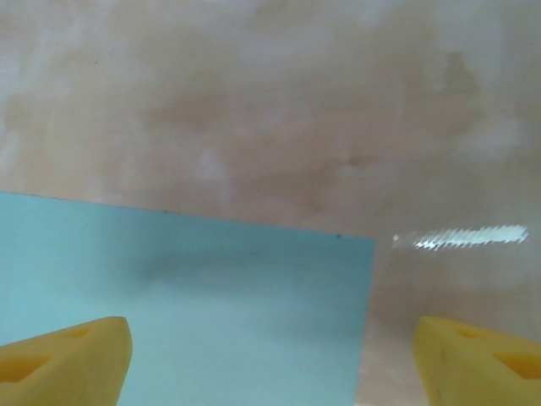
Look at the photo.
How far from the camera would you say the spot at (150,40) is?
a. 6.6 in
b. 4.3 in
b.
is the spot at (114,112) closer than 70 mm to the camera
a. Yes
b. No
b.
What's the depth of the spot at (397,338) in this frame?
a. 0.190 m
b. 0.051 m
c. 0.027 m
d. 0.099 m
d.
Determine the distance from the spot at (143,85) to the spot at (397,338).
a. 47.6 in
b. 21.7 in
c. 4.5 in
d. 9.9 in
c.
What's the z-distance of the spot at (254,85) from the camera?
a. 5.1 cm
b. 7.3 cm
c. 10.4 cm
c.
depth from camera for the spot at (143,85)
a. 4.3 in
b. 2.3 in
a.
